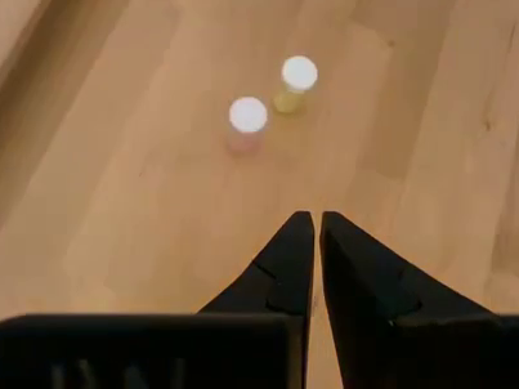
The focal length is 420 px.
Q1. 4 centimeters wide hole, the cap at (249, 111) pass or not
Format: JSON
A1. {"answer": true}

